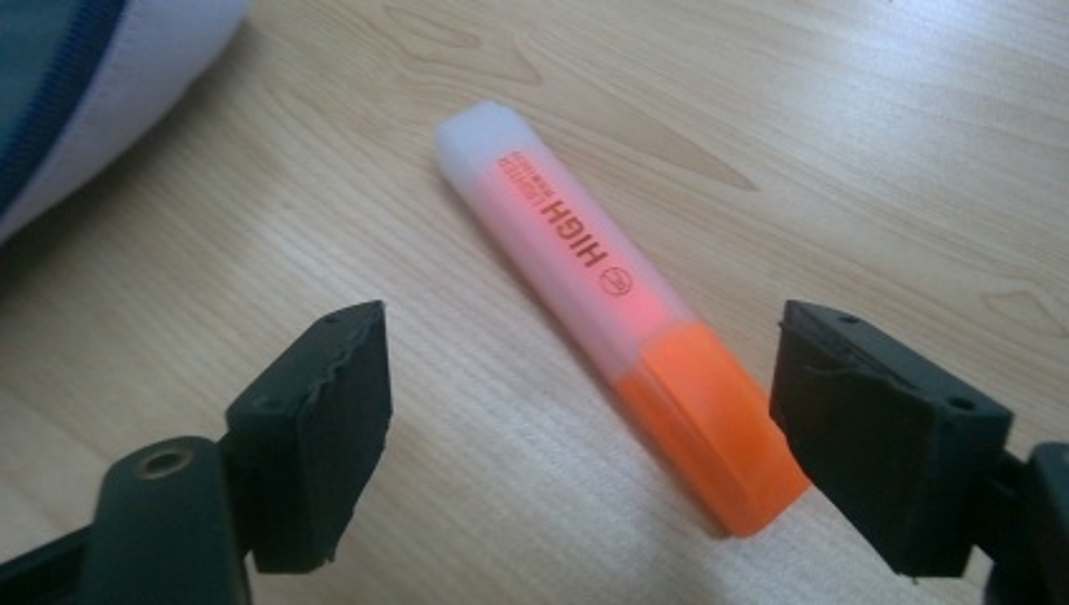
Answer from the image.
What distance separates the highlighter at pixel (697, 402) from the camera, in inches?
Approximately 4.4 inches
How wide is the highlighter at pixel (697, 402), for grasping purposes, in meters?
Approximately 0.024 meters
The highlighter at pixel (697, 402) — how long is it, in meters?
Approximately 0.118 meters
